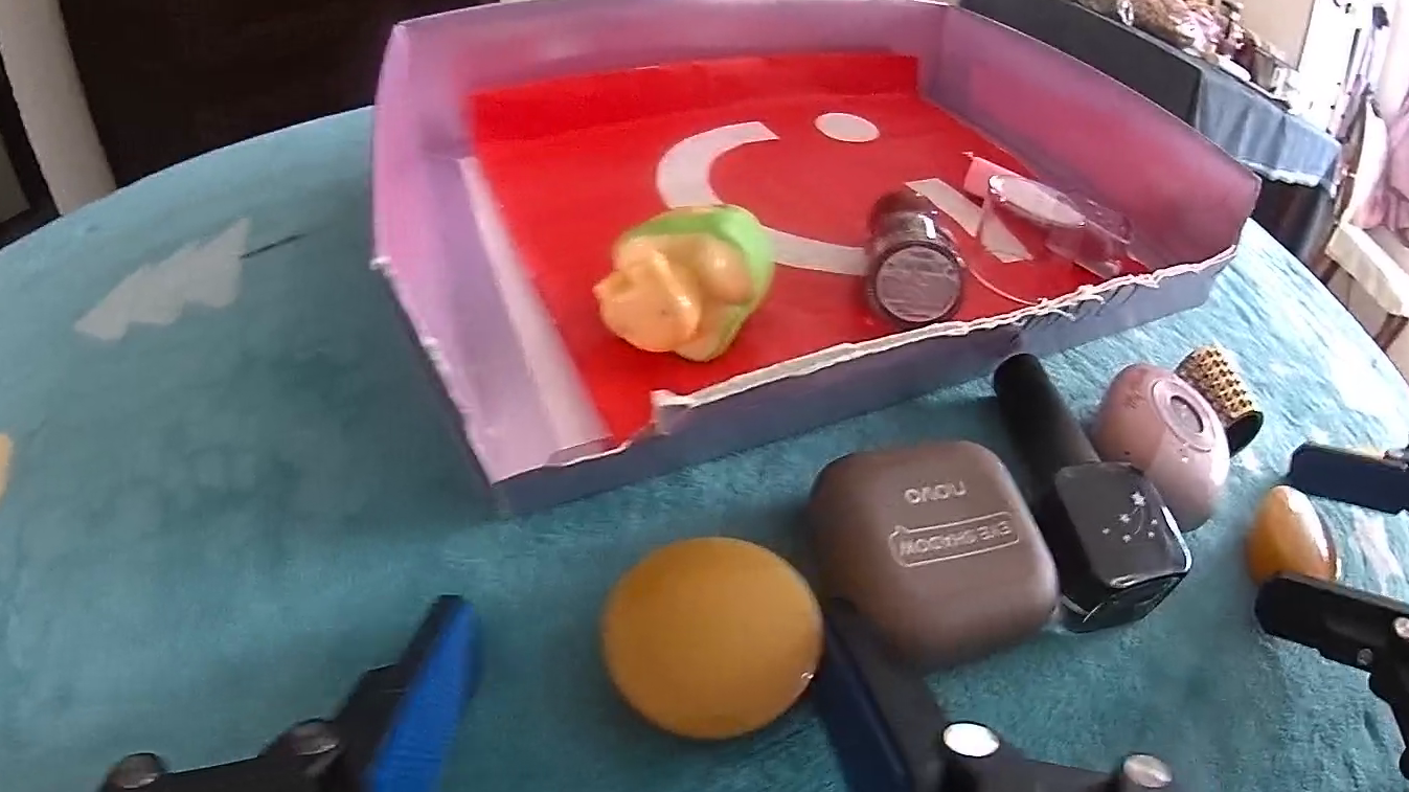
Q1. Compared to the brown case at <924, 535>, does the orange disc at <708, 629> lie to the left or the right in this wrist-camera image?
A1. left

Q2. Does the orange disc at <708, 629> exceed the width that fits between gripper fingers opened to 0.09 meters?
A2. no

